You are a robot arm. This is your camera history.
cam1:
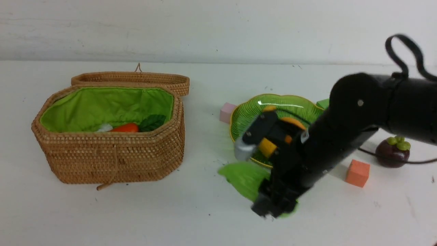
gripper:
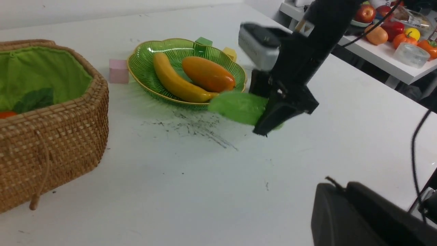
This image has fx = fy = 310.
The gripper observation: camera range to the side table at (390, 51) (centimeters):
114.7
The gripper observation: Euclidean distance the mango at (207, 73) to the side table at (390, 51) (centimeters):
86.0
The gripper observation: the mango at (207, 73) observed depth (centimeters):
61.5
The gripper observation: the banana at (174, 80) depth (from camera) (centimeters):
59.5
